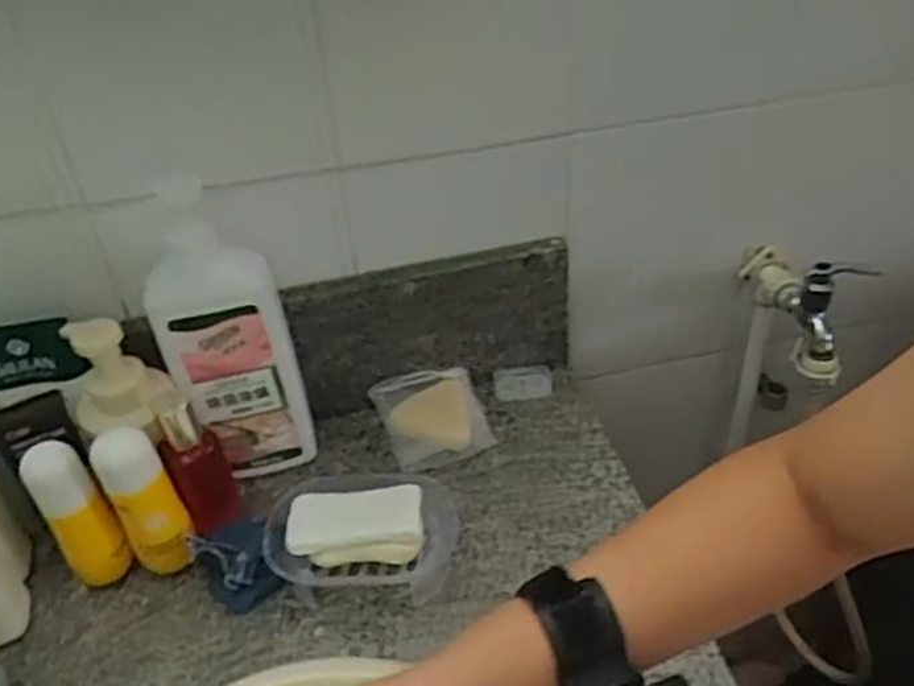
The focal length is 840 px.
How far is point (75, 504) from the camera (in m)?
0.646
